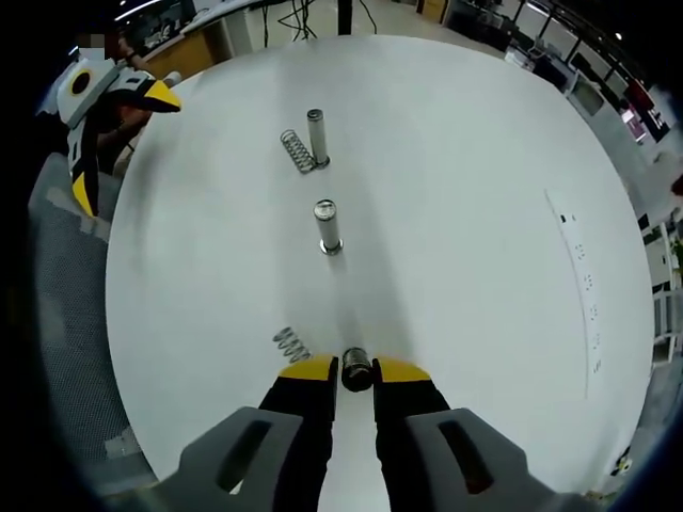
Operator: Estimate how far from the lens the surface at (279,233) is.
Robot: Roughly 17.0 centimeters.
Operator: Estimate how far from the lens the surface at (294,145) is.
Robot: Roughly 18.9 centimeters.
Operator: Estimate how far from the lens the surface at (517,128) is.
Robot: Roughly 22.7 centimeters.
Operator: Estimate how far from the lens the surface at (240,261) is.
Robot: Roughly 16.3 centimeters.
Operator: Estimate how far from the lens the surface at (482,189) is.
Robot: Roughly 18.9 centimeters.
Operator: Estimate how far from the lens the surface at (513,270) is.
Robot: Roughly 16.8 centimeters.
